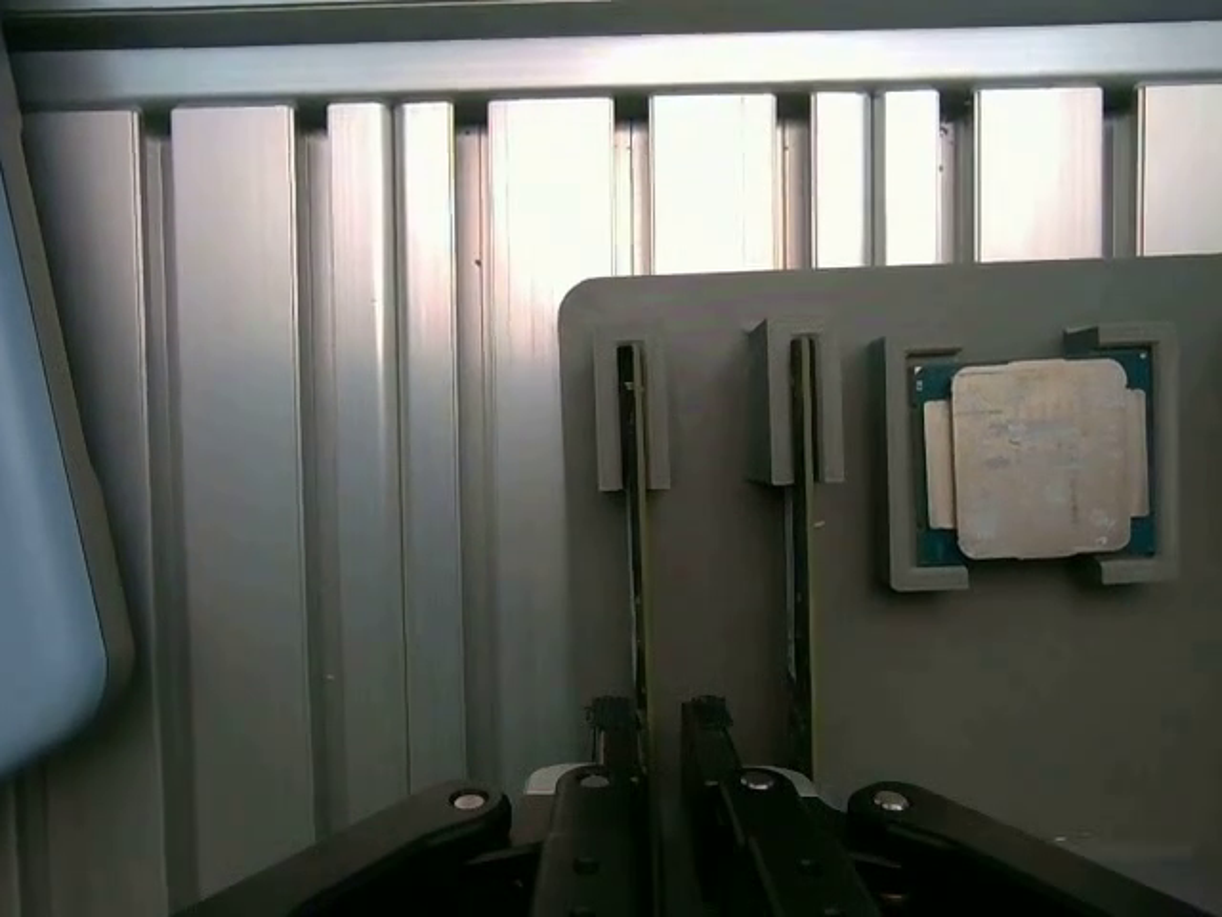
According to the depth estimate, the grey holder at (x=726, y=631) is 18.0 centimeters from the camera.
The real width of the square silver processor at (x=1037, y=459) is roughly 4.3 centimeters.
